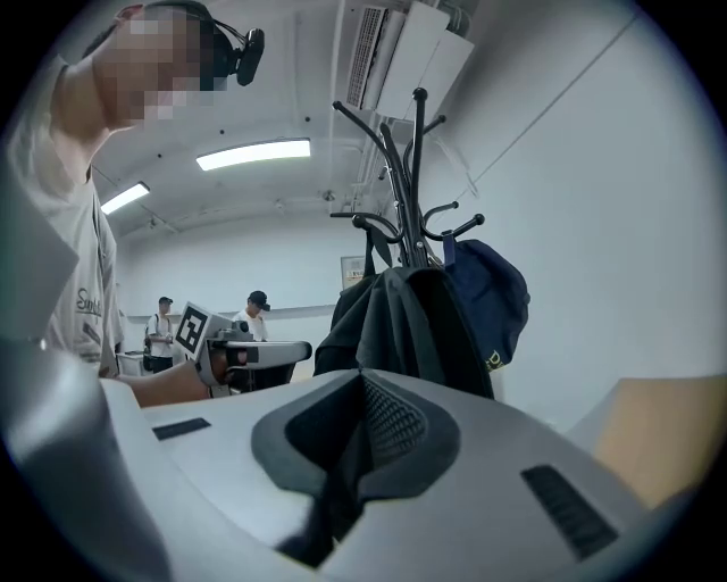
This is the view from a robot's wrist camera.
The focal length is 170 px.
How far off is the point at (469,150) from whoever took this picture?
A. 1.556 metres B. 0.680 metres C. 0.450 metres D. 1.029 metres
D
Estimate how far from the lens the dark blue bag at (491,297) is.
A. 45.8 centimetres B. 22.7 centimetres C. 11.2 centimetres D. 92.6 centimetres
B
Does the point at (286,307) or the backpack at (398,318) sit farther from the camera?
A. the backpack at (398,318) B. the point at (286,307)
B
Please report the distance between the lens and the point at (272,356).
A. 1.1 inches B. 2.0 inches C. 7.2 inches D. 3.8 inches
C
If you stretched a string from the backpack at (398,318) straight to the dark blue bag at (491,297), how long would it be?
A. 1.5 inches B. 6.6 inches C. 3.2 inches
B
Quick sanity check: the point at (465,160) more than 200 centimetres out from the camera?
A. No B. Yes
A
